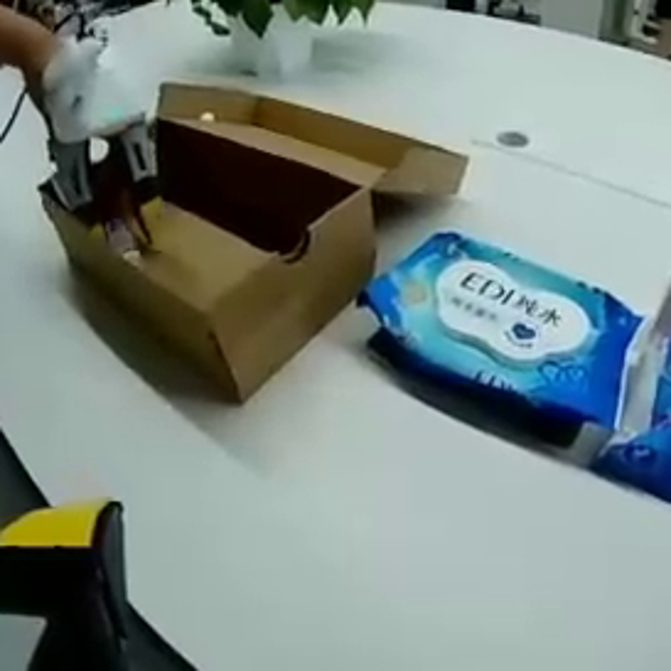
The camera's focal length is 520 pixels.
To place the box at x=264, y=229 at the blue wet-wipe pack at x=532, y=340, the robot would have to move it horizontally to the right in the image.
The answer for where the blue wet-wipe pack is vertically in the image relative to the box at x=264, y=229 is down.
